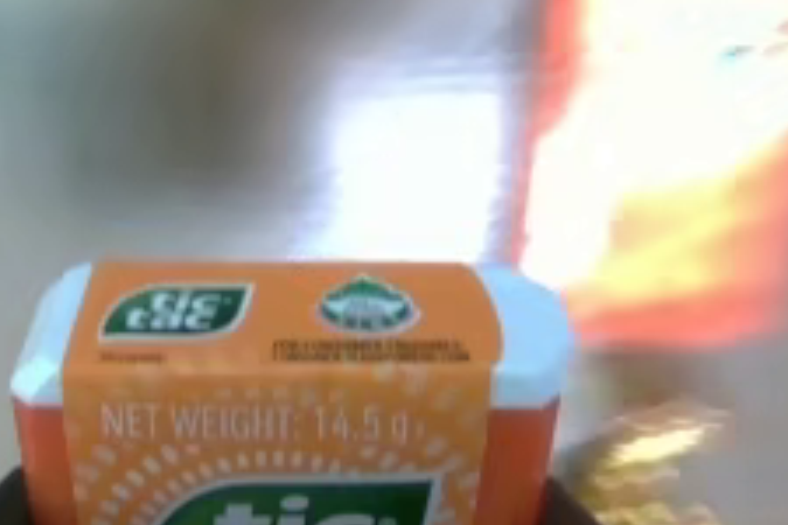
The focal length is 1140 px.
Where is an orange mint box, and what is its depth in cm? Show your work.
Position in the image: (281, 414)
Edge pixels: (33, 507), (537, 507)
Apparent span = 537 − 33 = 504 px
Real span ≈ 3.2 cm
Depth = focal length × real span / apparent span = 1140 × 3.2 / 504 = 7.2 cm
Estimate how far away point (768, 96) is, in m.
0.178
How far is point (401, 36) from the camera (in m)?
0.173
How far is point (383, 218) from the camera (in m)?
0.182
